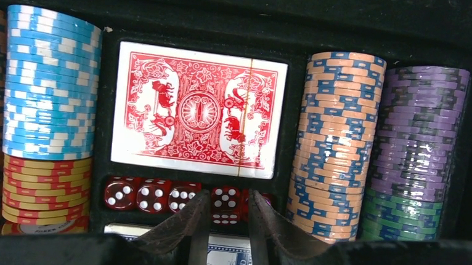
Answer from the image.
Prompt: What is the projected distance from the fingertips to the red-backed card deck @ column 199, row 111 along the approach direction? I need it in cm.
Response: That'd be 3.3 centimeters.

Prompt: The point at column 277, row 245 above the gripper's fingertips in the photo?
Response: No.

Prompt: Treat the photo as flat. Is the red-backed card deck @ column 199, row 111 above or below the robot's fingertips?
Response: The red-backed card deck @ column 199, row 111 appears above the robot's fingertips in the photo.

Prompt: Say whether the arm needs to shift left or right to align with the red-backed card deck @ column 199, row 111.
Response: Easy: left.

